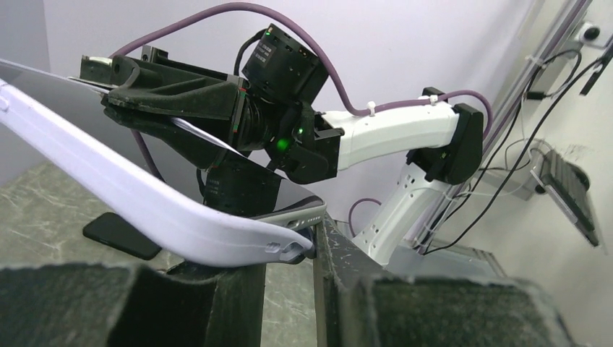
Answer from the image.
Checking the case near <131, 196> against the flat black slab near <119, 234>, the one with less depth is the case.
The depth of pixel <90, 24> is 65.7 cm.
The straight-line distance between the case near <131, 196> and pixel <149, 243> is 63.0 cm.
